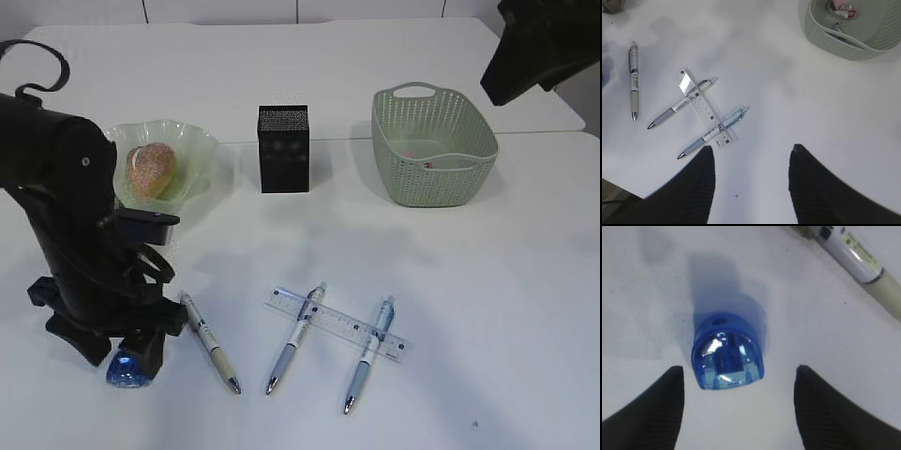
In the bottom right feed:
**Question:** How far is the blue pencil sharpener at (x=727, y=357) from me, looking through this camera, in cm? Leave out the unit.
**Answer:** 12.6

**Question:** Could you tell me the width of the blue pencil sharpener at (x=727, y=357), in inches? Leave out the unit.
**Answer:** 1.3

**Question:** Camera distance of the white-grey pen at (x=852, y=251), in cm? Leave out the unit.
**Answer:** 11.6

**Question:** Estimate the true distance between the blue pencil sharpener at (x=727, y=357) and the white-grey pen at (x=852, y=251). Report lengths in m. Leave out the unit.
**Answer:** 0.076

